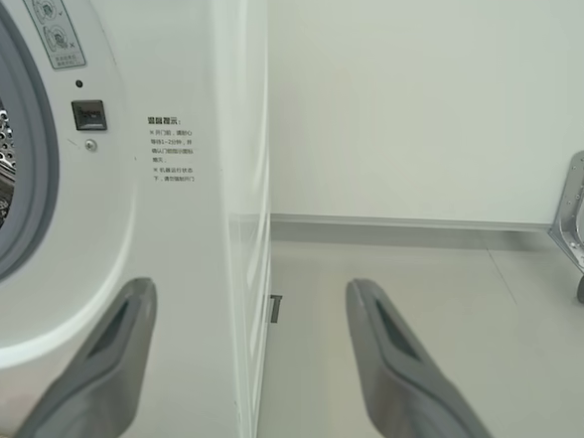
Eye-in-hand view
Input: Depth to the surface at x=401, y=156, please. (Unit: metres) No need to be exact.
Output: Somewhere near 0.96 metres.
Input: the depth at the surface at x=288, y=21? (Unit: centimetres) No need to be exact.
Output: Around 86 centimetres.
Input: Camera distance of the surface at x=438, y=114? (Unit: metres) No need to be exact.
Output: Roughly 0.93 metres from the viewpoint.
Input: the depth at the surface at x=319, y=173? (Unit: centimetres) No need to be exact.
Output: About 98 centimetres from the camera.
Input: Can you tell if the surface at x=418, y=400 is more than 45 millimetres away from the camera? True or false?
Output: true
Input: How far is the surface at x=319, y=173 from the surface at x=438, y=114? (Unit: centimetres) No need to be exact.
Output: approx 23 centimetres
